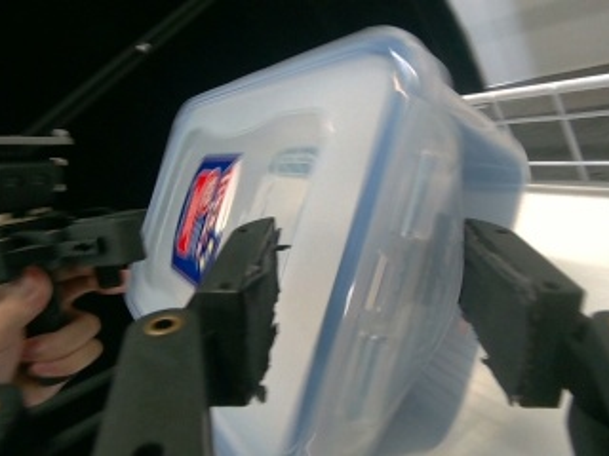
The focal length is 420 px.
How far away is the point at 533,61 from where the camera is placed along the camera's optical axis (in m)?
1.544

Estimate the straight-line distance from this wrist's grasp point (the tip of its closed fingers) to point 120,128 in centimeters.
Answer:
109.4

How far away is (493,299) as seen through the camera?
8.2cm

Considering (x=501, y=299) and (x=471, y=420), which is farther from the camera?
(x=471, y=420)

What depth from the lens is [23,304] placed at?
25.4 cm

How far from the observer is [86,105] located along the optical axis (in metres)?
1.012

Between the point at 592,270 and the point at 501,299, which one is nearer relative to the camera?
the point at 501,299

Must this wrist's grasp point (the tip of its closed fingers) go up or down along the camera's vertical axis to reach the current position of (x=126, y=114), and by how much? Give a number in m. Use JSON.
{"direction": "up", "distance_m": 0.290}

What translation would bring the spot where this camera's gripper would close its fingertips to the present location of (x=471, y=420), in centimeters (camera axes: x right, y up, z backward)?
(11.4, -14.5, -20.2)

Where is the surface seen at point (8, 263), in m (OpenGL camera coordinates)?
(-0.154, -0.019, -0.227)

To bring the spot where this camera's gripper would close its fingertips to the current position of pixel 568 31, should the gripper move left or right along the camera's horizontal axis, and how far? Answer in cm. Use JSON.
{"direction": "right", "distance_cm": 91.4}

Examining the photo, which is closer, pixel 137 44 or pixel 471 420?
pixel 471 420

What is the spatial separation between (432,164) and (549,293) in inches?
1.61

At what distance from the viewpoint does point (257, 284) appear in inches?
3.20

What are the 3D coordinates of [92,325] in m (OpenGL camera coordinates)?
(-0.150, -0.070, -0.304)

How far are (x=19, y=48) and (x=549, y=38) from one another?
1623 millimetres

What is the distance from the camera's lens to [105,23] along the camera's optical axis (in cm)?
101.3

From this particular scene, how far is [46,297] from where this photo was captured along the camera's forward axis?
258 millimetres

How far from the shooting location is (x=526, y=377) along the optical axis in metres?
0.072

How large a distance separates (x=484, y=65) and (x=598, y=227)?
1.576m

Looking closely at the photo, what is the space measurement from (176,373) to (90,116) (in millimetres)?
1122

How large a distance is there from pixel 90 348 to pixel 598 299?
1.292 feet

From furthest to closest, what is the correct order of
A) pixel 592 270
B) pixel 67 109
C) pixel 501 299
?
pixel 67 109 > pixel 592 270 > pixel 501 299

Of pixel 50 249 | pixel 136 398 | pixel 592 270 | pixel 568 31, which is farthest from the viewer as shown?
pixel 568 31

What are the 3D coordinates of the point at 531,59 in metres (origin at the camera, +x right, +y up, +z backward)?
(0.889, 0.658, -1.544)

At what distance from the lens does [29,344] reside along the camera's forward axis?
0.925 feet

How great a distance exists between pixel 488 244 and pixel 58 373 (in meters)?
0.304
